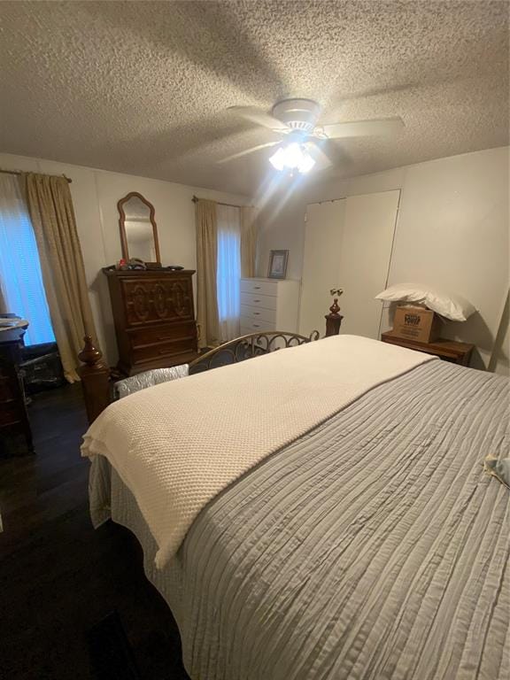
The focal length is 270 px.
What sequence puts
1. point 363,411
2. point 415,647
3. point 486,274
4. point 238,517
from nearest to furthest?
point 415,647, point 238,517, point 363,411, point 486,274

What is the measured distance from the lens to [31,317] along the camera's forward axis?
2855 mm

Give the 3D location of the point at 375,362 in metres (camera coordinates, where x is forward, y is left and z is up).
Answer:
(1.63, -0.73, -0.14)

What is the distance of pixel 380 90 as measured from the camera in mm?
1492

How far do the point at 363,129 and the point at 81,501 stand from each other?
8.98ft

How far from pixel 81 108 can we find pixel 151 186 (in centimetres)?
170

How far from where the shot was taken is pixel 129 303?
3010 millimetres

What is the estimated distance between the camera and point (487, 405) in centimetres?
120

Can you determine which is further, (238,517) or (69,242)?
(69,242)

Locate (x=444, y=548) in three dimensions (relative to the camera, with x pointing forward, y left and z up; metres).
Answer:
(0.60, -0.42, -0.46)

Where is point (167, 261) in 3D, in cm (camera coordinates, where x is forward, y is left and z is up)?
(367, 119, 107)

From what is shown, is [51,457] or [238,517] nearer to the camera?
[238,517]

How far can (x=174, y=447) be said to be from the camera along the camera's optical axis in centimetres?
89

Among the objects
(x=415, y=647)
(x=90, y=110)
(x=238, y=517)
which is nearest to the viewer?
(x=415, y=647)

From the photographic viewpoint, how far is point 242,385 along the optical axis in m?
1.30

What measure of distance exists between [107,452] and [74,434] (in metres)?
1.48

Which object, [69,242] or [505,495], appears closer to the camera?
[505,495]

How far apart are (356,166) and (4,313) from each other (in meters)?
3.82

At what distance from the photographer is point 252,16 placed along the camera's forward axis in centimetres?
103

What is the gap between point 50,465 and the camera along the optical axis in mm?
1870

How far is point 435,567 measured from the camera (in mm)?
562

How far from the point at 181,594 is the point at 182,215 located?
3.83 meters

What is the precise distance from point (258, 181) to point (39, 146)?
2207 mm
